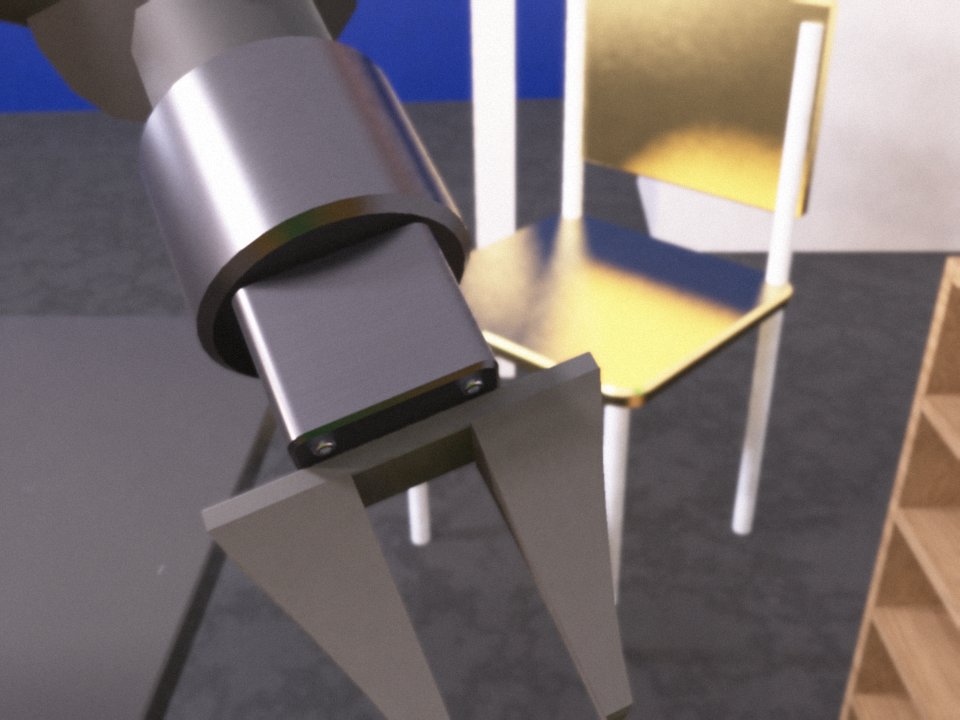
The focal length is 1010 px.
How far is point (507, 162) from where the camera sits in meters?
1.894

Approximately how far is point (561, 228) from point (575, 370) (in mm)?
1442

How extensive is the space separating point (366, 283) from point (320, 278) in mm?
11

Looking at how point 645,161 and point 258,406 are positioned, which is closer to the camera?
point 258,406

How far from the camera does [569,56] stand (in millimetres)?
1557

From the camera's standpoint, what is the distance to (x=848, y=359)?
85.48 inches

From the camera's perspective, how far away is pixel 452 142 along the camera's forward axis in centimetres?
347.6

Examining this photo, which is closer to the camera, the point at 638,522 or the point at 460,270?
the point at 460,270

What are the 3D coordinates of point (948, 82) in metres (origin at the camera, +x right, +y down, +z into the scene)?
(1.114, -0.660, 2.412)

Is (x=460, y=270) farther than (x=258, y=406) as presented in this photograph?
No

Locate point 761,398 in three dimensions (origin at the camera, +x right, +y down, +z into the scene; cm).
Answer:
(43.1, 5.9, 155.4)

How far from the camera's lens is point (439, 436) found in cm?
22.1

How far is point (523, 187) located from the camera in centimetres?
309.2

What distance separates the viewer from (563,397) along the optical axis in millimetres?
222

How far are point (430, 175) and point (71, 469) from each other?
54.8 cm

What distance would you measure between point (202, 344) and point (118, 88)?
0.316 feet

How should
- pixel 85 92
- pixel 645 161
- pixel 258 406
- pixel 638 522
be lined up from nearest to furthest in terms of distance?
1. pixel 85 92
2. pixel 258 406
3. pixel 645 161
4. pixel 638 522

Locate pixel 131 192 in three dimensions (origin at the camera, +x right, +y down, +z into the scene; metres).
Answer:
(-1.072, -0.515, 3.119)

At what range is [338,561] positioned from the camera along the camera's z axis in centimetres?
21.0

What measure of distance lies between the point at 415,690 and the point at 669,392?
191.2cm

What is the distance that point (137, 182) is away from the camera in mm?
3194

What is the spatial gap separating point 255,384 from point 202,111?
0.575 meters

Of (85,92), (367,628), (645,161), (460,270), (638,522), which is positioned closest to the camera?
(367,628)
